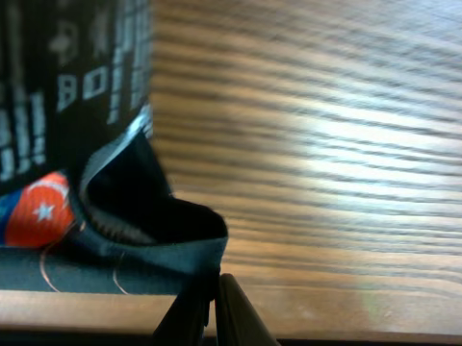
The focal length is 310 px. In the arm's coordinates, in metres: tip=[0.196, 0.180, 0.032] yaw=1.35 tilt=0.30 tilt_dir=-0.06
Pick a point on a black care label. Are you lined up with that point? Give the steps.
Black care label: pixel (29, 67)
Where the gripper would land: (206, 184)
Gap right in the picture ≈ -0.046 m
Gap up in the picture ≈ 0.055 m
Picture right, in the arm's axes = (cos(yaw), sin(yaw)) = (cos(1.35), sin(1.35)) = (0.219, 0.976)
Picture up, in the arm's axes = (-sin(yaw), cos(yaw)) = (-0.976, 0.219)
Move = gap right × picture right + gap up × picture up = -0.046 × (0.219, 0.976) + 0.055 × (-0.976, 0.219) = (-0.064, -0.033) m
New position = tip + move = (0.196, 0.180) + (-0.064, -0.033) = (0.132, 0.147) m
Distance to move = √((-0.064)² + (-0.033)²) = 0.072 m
Lined up (within 0.02 m)? 0.072 ≥ 0.02, so no
